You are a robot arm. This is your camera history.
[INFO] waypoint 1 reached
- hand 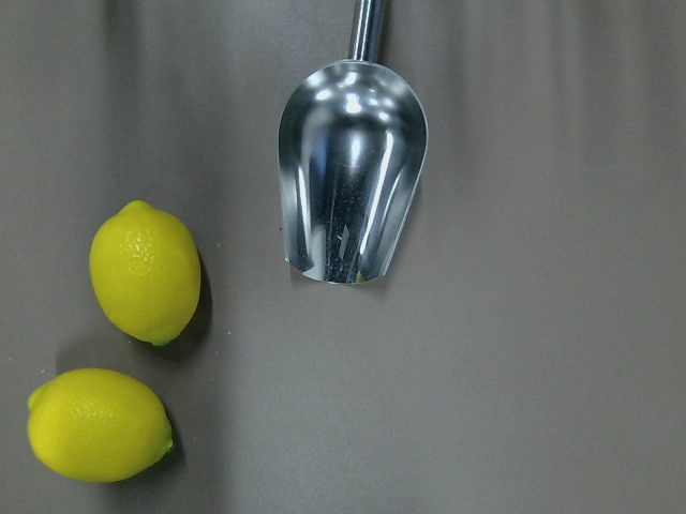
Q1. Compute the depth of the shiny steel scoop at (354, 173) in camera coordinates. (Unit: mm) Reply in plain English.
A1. The depth is 332 mm.

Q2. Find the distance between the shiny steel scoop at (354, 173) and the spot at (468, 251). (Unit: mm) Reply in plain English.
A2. Roughly 106 mm.

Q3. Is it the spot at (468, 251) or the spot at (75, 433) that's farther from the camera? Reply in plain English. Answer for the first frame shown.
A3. The spot at (468, 251), it's more distant.

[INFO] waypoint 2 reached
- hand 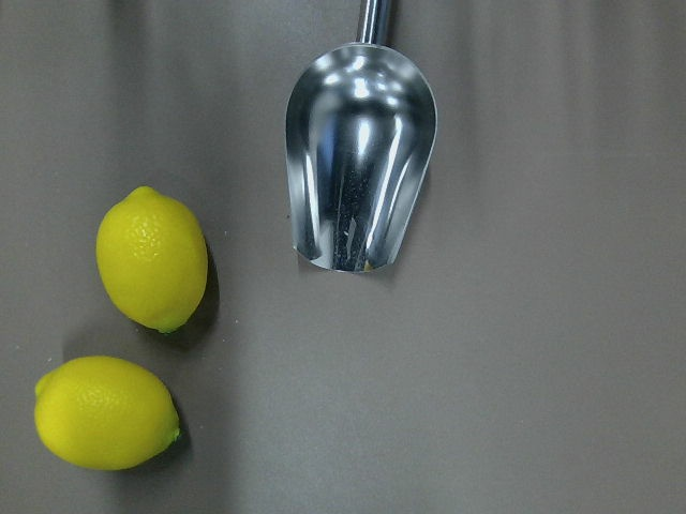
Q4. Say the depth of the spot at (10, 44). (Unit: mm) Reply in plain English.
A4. It's roughly 350 mm from the lens.

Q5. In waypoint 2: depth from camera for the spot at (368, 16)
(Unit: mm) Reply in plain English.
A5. The spot at (368, 16) sits about 311 mm away.

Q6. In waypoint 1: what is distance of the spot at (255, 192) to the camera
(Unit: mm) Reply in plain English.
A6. I'd say 360 mm.

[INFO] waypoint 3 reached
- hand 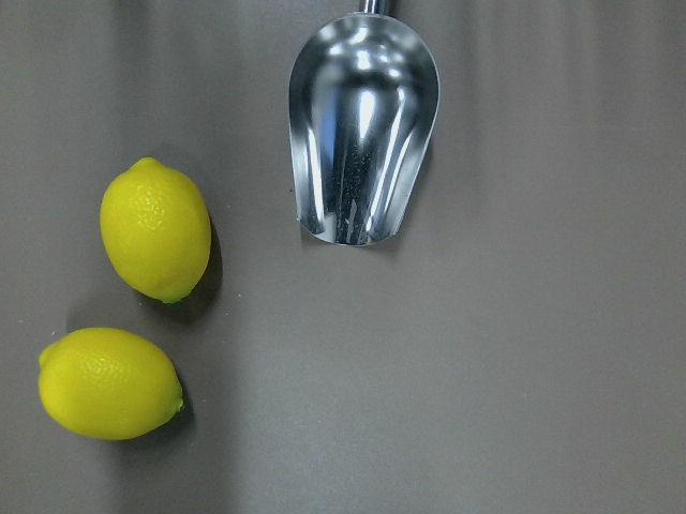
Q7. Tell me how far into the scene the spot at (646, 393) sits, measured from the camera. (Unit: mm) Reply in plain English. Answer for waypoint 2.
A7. About 371 mm.

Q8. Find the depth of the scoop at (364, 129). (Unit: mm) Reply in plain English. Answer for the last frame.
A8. Approximately 328 mm.

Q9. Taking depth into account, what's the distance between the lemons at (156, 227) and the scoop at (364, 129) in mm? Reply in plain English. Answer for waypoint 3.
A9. The distance is about 146 mm.

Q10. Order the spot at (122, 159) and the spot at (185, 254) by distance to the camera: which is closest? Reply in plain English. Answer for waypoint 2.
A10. That's the spot at (185, 254).

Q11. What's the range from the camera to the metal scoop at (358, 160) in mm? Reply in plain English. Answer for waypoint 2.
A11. The camera is 328 mm from the metal scoop at (358, 160).

